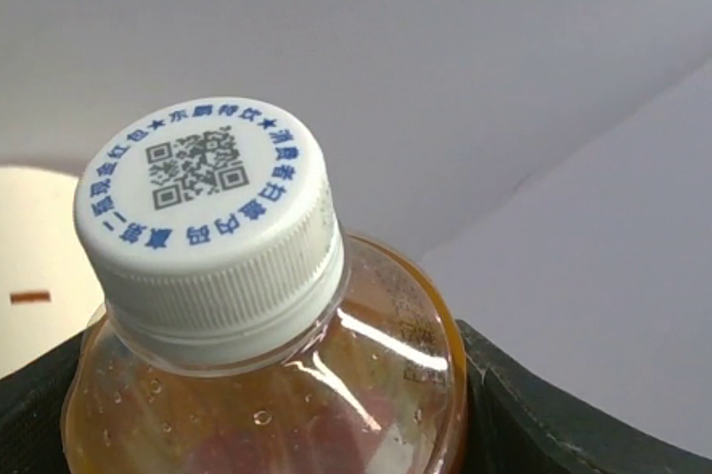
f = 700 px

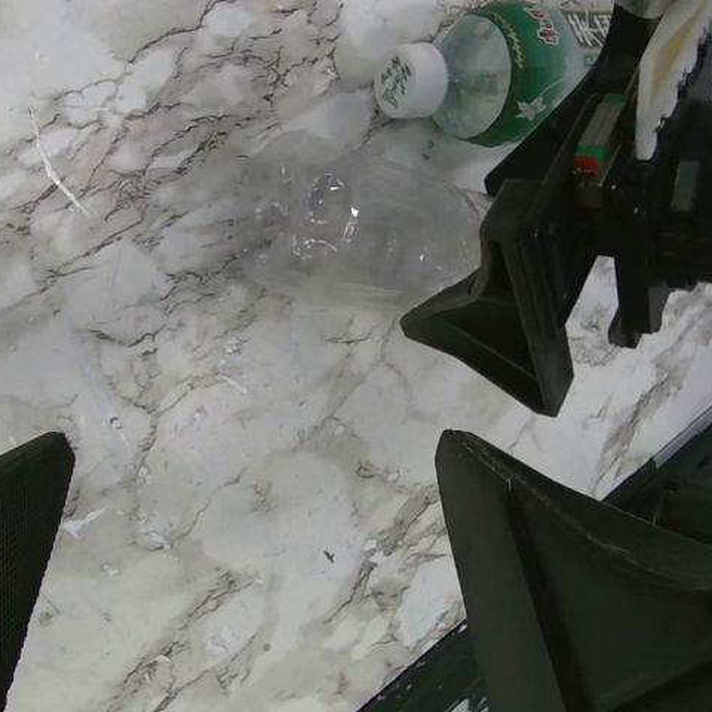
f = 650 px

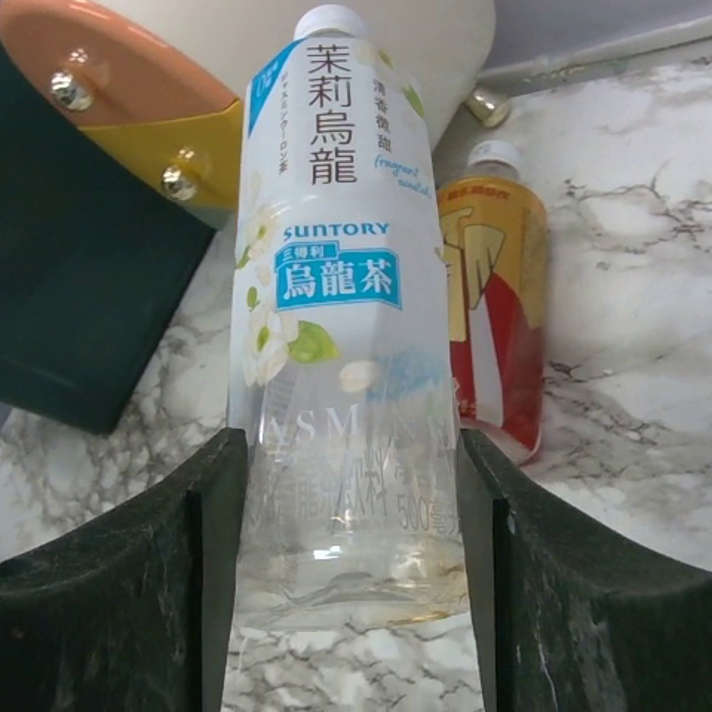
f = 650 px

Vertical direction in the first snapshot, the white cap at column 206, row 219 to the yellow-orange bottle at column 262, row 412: down.
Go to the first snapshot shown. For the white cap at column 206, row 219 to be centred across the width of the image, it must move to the right.
